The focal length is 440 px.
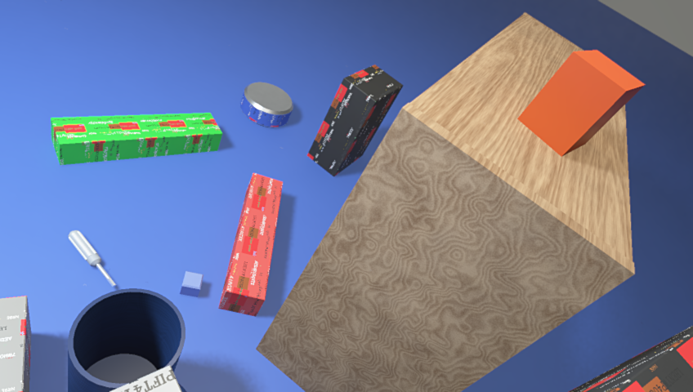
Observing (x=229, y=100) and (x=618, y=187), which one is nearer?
(x=618, y=187)

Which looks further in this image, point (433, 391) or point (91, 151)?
point (91, 151)

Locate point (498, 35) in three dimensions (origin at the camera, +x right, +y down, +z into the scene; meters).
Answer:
(0.162, -0.171, 0.467)

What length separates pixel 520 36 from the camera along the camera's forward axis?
19.89 inches

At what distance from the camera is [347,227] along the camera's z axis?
1.063 ft

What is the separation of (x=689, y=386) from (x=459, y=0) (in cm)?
192.1

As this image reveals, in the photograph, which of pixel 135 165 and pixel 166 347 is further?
pixel 135 165

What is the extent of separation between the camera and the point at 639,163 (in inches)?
54.64

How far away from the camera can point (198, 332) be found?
1.482 ft

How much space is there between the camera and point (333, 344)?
396 mm

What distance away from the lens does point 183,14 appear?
86.9 centimetres

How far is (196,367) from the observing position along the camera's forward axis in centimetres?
42.7

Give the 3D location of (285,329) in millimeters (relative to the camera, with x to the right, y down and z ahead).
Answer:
(-58, 128, 421)

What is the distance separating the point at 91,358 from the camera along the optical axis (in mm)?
379

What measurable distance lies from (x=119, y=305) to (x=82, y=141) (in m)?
0.259

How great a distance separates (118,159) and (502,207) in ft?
1.602

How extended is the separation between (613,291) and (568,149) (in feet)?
2.152
